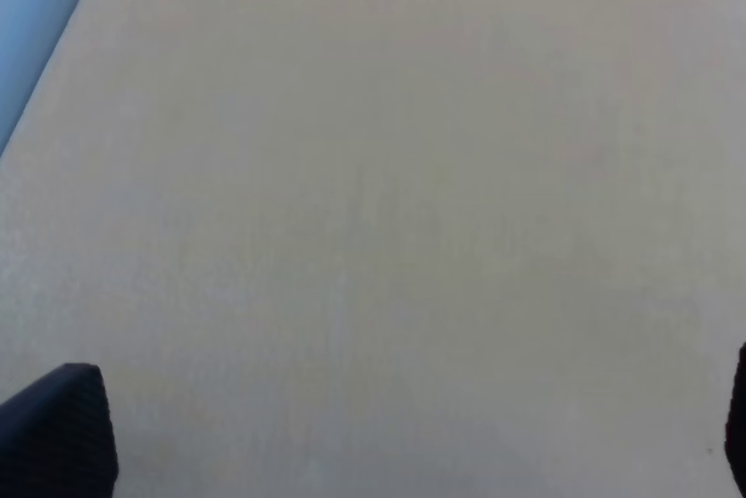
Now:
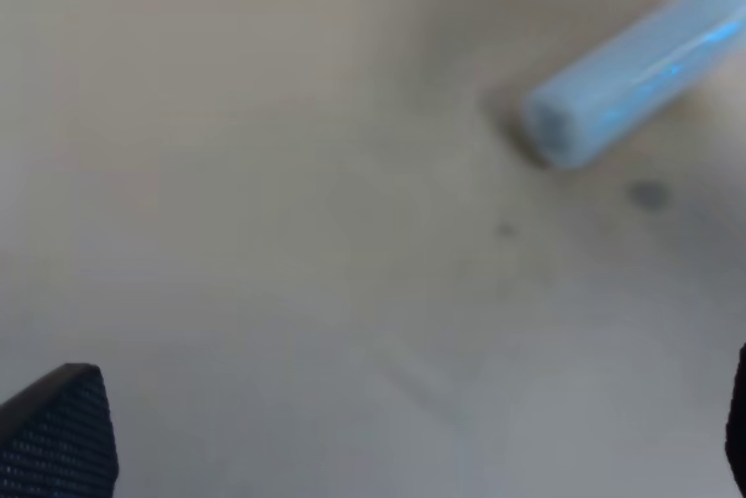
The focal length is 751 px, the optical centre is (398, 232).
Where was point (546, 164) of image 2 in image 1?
out of view
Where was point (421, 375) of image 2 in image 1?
out of view
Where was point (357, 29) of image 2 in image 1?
[653, 196]
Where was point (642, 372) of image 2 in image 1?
out of view
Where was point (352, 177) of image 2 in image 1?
[648, 330]
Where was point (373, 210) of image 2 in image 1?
[671, 365]
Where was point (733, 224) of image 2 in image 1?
out of view
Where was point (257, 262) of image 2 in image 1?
[551, 402]
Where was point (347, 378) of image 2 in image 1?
out of view
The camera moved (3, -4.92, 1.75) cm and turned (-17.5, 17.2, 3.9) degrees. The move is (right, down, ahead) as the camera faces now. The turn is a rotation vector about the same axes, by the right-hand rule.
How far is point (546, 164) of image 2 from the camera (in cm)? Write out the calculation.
In image 1: out of view, so can't triangulate
Depth: about 42.0 cm
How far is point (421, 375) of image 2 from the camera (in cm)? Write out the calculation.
In image 1: out of view, so can't triangulate
Depth: about 37.1 cm
